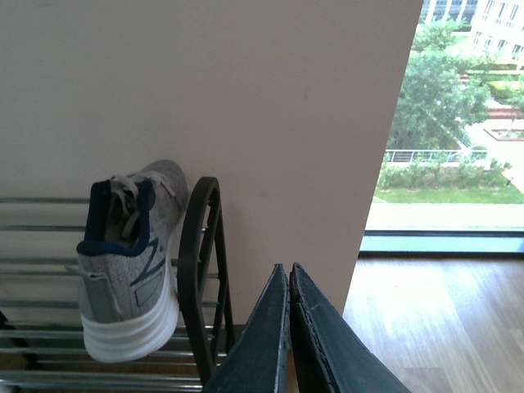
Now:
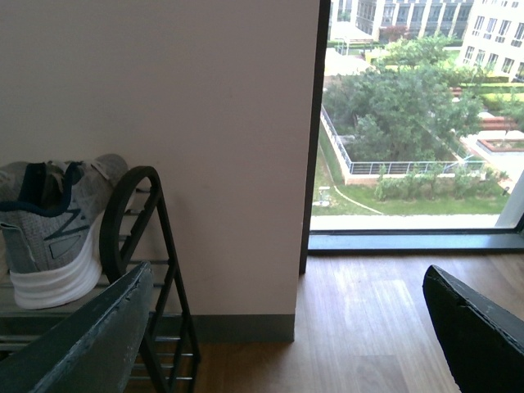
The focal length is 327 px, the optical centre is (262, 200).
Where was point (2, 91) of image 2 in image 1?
out of view
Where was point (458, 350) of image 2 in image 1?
on the gripper
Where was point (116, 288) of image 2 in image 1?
on the gripper
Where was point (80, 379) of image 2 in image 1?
on the gripper
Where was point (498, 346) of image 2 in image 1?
on the gripper
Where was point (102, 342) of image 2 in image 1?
on the gripper
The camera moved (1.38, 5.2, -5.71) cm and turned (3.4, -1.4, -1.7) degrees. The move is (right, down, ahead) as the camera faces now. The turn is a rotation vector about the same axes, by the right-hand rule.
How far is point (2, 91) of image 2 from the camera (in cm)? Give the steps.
Match in image 1: out of view, so can't triangulate
Estimated depth ≈ 47.1 cm
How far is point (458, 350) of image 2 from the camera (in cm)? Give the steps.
Match in image 1: it moves with the camera, so can't triangulate
Estimated depth ≈ 8.1 cm
